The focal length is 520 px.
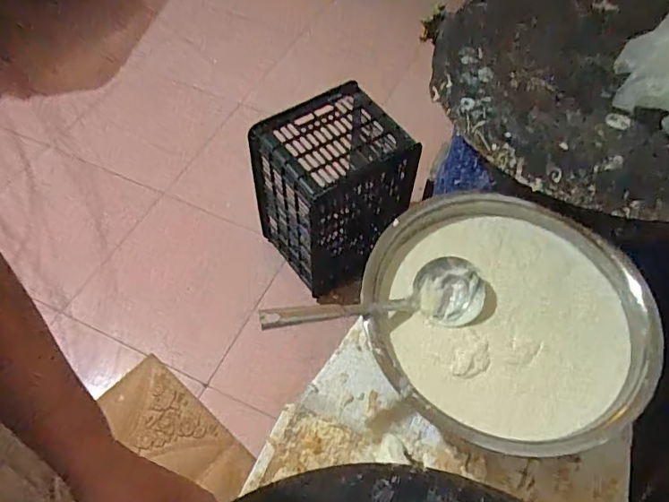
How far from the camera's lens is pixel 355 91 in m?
1.370

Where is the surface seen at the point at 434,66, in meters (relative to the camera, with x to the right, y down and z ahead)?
(0.196, -0.359, 1.017)

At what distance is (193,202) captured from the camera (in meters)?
1.673

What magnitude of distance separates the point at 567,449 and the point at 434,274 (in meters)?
0.303

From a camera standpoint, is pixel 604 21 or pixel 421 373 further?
pixel 604 21

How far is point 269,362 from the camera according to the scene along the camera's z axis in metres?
1.453

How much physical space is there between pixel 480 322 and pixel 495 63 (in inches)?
25.22

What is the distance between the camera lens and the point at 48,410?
356mm

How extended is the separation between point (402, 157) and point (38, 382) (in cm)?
110.8

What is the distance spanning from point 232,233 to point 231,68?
49.7 centimetres

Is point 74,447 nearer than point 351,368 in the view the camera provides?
Yes

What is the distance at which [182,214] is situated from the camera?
1662 mm

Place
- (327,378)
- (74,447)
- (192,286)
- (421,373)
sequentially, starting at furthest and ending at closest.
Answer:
(192,286) > (327,378) > (421,373) > (74,447)

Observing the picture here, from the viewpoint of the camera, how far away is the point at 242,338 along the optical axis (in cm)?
149.0

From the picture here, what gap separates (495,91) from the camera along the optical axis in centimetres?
91.1

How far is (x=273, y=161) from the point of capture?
1.262 metres

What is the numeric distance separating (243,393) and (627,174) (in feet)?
3.484

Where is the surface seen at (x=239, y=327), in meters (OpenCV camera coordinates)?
(-0.276, 0.223, 1.515)

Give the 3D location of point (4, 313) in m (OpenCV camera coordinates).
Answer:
(-0.234, 0.044, 0.370)

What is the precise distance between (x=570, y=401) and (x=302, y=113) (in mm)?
899

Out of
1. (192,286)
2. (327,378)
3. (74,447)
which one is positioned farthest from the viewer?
(192,286)

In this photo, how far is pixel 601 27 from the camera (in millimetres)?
1100

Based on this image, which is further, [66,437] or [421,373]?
[421,373]
